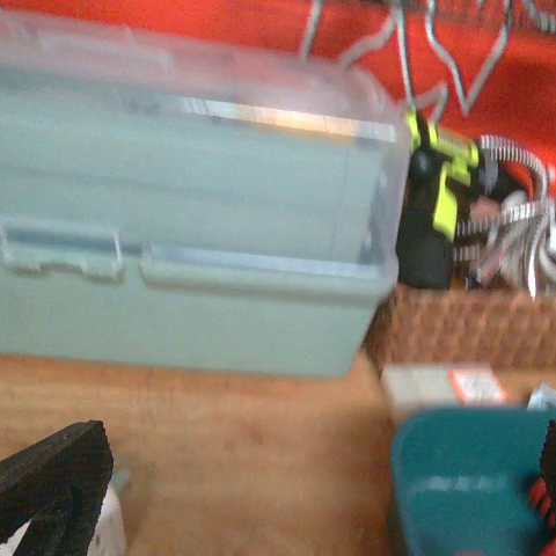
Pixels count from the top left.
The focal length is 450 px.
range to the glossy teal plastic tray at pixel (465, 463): 299 millimeters
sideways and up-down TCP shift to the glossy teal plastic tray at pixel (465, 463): right by 93 millimeters and down by 166 millimeters
